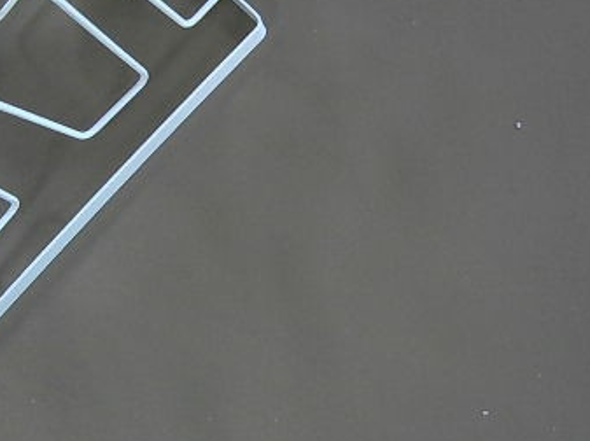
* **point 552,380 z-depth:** 0.362 m.
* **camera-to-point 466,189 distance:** 0.375 m.
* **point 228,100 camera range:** 0.394 m.
